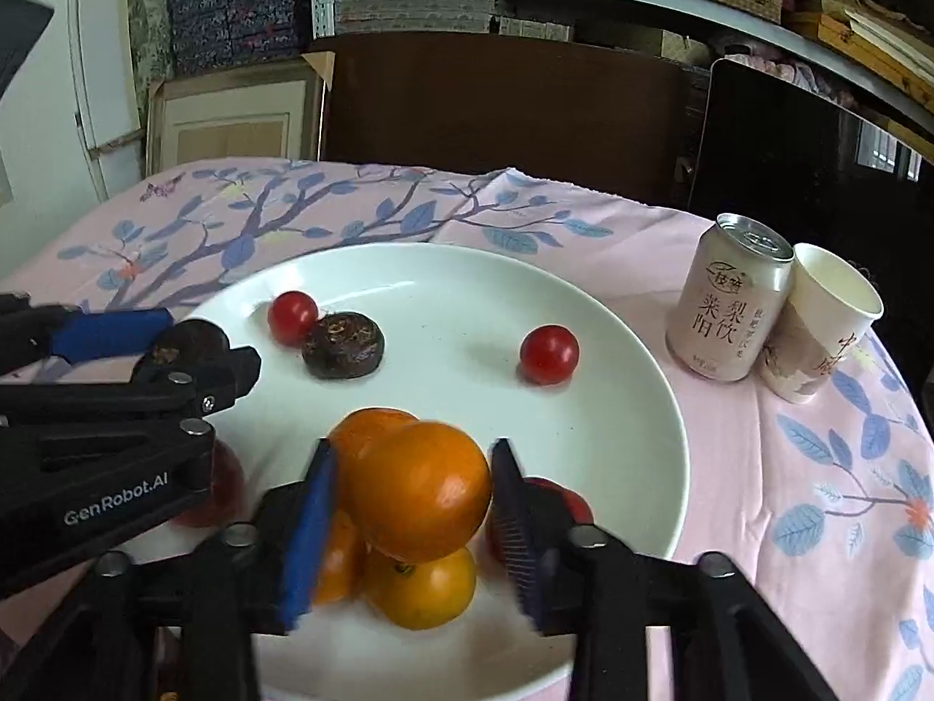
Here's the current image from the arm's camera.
Query: In this frame rotated by 180 degrees, is the cherry tomato @ (548, 355) to the right or left of the paper cup?
[a] left
[b] right
Result: b
Query: For someone standing behind the camera and looking the same way, is the paper cup to their right or left?
[a] left
[b] right
Result: b
